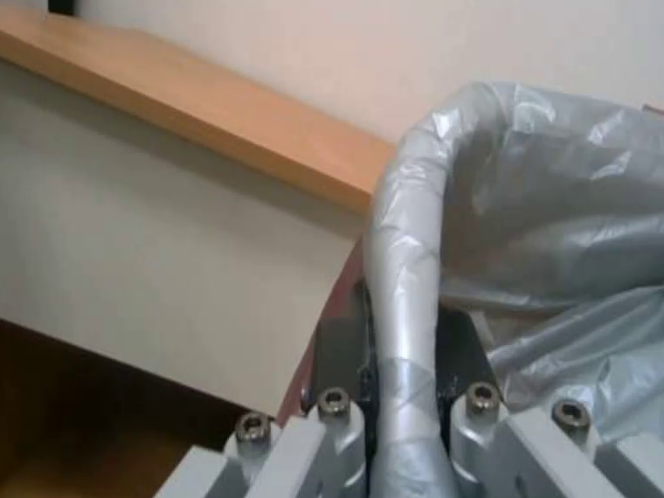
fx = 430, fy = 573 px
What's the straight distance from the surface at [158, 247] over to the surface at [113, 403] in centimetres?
37.9 cm.
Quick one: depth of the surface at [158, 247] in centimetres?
33.1 cm.
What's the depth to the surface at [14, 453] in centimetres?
49.3 cm.
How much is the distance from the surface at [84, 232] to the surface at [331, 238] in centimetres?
18.6 cm.
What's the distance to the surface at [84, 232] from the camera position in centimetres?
33.0 cm.
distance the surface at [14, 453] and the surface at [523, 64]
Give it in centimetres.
74.7 cm.
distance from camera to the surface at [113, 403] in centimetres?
61.9 cm.
